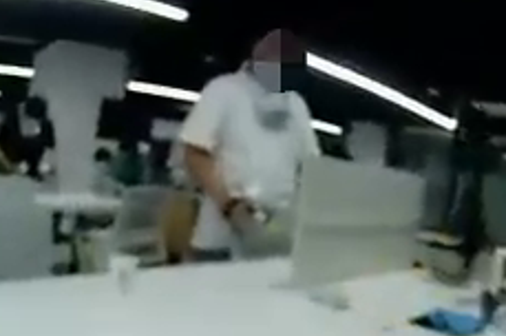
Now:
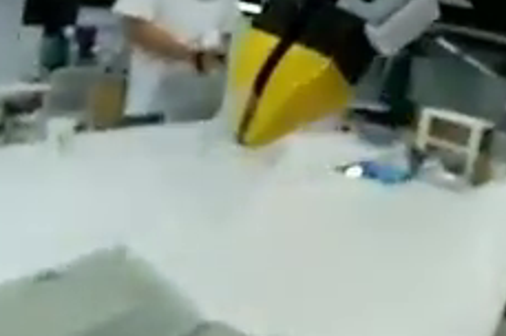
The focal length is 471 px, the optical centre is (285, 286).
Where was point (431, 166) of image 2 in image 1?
[505, 312]
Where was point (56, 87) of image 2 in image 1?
[128, 203]
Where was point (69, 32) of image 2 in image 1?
[143, 147]
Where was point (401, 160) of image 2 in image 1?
[474, 306]
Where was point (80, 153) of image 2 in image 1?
[142, 292]
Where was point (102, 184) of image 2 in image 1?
out of view
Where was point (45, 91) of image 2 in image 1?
[116, 208]
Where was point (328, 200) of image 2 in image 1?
out of view
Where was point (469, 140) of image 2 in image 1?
out of view
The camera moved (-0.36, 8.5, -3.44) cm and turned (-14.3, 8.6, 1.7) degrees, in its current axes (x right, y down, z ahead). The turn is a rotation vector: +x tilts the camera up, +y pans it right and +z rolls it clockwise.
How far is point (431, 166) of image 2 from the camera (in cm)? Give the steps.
Match in image 1: (505, 312)
Lens distortion: too large to triangulate
Depth by eye ≈ 122.1 cm
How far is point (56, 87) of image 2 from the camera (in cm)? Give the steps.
Match in image 1: (128, 203)
Lens distortion: too large to triangulate
Depth by eye ≈ 256.1 cm
